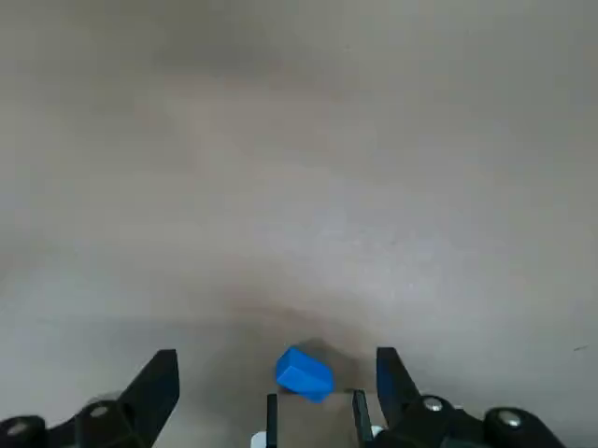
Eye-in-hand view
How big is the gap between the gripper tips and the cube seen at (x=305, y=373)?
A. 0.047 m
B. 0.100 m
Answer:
B.
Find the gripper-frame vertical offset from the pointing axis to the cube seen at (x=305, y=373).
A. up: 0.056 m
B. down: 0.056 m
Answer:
B.
